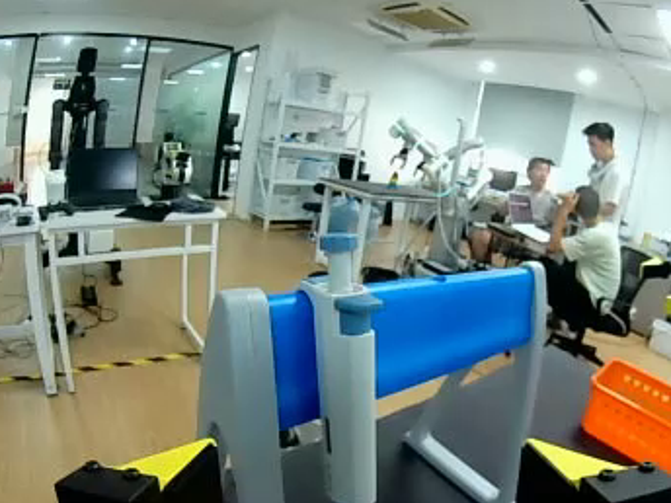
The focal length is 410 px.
Prompt: Let me know the depth of the pipette seen at 354,392.
Options: 0.06 metres | 0.03 metres | 0.19 metres | 0.10 metres
Response: 0.19 metres

Prompt: which one is more distant point 301,390 or point 523,36
Options: point 301,390 | point 523,36
Response: point 523,36

Prompt: Please identify which of point 238,131 and point 603,414 is nearest the camera.
Options: point 238,131 | point 603,414
Response: point 603,414

Prompt: Give the depth of point 168,182 relative to the camera.
Options: 1.80 metres | 0.92 metres | 3.52 metres
Response: 1.80 metres

Prompt: When you look at this photo, can you tell me which of the two, point 662,342 or point 164,0, is positioned farther away from the camera that took it?
Options: point 164,0 | point 662,342
Response: point 164,0

Prompt: What's the distance between the pipette seen at 354,392 and point 164,0?
Options: 21.16 metres | 5.24 metres | 10.53 metres
Response: 5.24 metres

